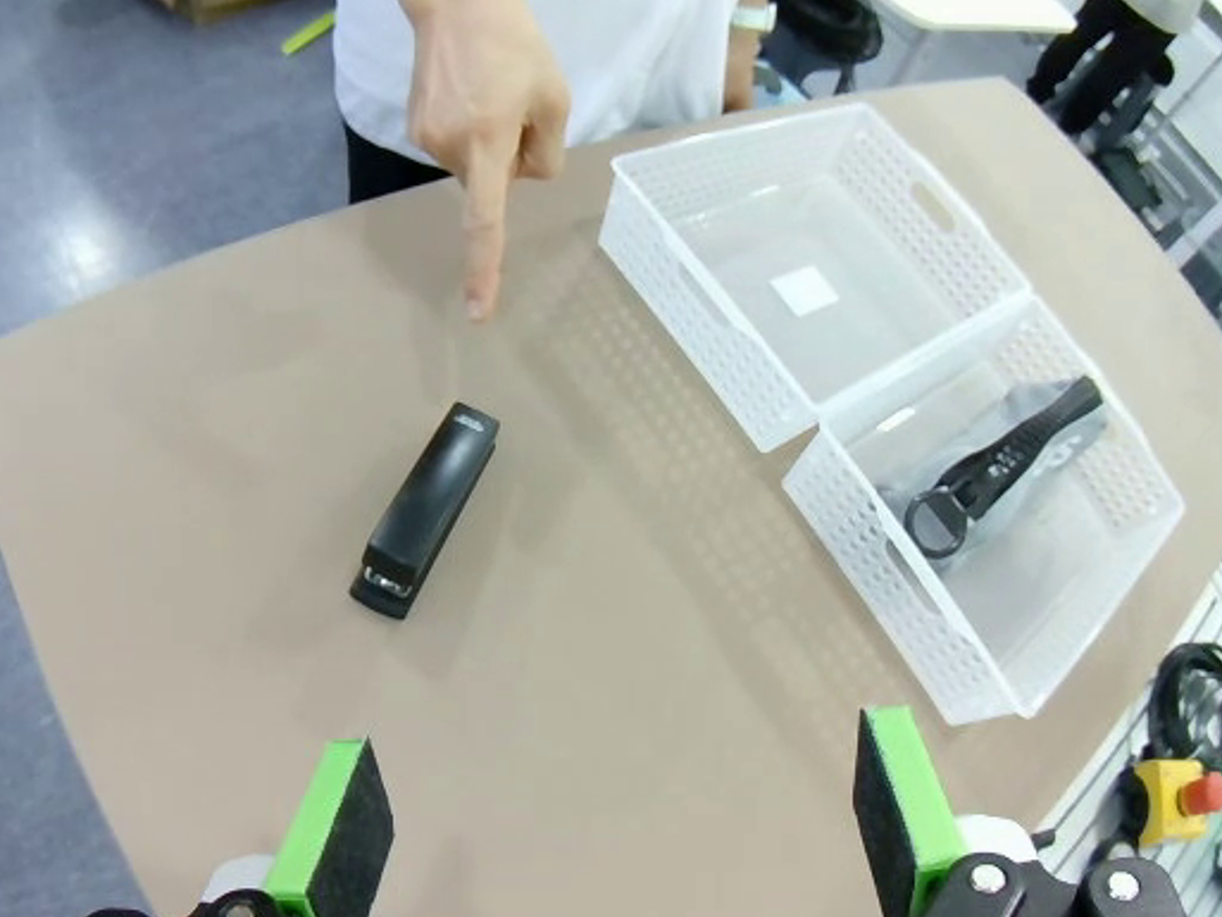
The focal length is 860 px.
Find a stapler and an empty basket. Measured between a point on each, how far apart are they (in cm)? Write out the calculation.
Stapler: at (427, 510), depth ≈ 42.1 cm
Empty basket: at (677, 301), depth ≈ 54.6 cm
Gap across the image ≈ 19.8 cm
Depth gap = 54.6 - 42.1 = 12.5 cm
Straight-line distance = √(gap across the image² + depth gap²) = √(19.8² + 12.5²) = 23.4 cm
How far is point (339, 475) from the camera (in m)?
0.473
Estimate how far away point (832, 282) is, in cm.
63.9
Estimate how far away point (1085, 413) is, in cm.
52.1
